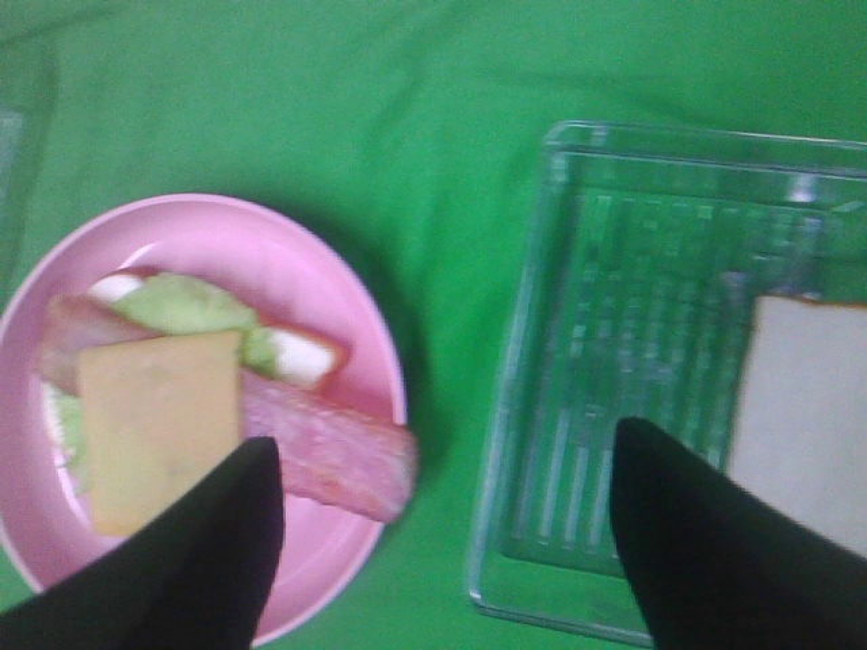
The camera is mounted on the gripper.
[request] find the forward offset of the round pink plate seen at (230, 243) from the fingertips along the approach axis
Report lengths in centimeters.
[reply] 22.0
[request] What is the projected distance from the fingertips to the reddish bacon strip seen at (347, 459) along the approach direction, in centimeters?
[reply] 15.4
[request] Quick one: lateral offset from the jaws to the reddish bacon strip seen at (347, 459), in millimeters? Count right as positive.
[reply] -35
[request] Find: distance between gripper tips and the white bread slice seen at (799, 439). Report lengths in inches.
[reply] 9.7
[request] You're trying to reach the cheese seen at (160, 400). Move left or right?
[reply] left
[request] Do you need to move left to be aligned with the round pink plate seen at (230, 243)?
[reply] Yes.
